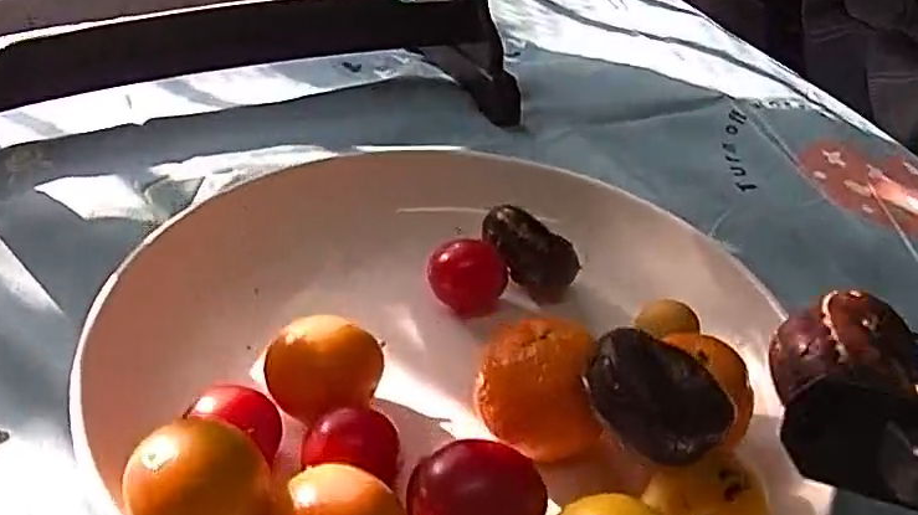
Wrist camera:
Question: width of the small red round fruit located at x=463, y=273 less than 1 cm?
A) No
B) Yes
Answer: A)

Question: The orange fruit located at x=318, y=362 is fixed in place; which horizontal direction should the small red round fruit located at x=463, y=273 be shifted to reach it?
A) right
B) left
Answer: B)

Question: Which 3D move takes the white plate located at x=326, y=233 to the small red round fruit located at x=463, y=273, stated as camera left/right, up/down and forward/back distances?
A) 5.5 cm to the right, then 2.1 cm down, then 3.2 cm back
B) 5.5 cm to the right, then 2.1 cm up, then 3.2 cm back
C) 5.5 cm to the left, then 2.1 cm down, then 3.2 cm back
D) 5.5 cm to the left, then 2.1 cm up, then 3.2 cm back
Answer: A)

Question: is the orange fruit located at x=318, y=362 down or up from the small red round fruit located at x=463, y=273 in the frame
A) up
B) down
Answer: B)

